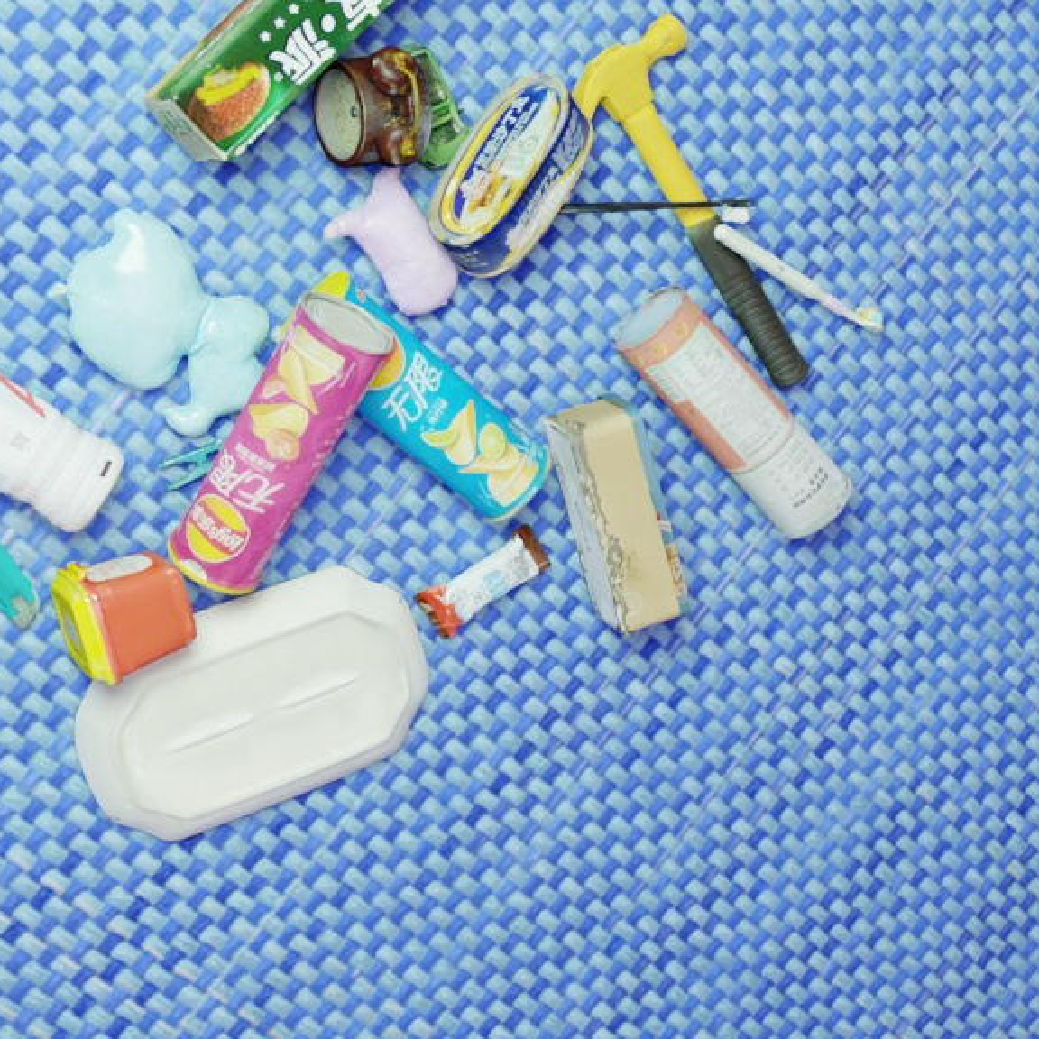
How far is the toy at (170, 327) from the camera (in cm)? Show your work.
Endpoints: (78, 255), (246, 402)
Real span ≈ 15.5 cm
Span in pixels = sqrt((246 - 78)^2 + (402 - 255)^2) = 223 px
Focal length ≈ 1660 px
Depth = focal length * real span / span in pixels = 1660 * 15.5 / 223 = 115.4 cm
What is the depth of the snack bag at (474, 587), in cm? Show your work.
Endpoints: (428, 619), (540, 544)
Real span ≈ 10.2 cm
Span in pixels = sqrt((540 - 428)^2 + (619 - 544)^2) = 135 px
Depth = focal length * real span / span in pixels = 1660 * 10.2 / 135 = 125.4 cm
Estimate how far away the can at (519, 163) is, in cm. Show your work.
Endpoints: (569, 92), (454, 262)
Real span ≈ 14.7 cm
Span in pixels = sqrt((569 - 454)^2 + (262 - 92)^2) = 205 px
Depth = focal length * real span / span in pixels = 1660 * 14.7 / 205 = 119.0 cm
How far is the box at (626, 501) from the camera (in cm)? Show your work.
Endpoints: (585, 403), (648, 628)
Real span ≈ 17.6 cm
Span in pixels = sqrt((648 - 585)^2 + (628 - 403)^2) = 234 px
Depth = focal length * real span / span in pixels = 1660 * 17.6 / 234 = 124.9 cm
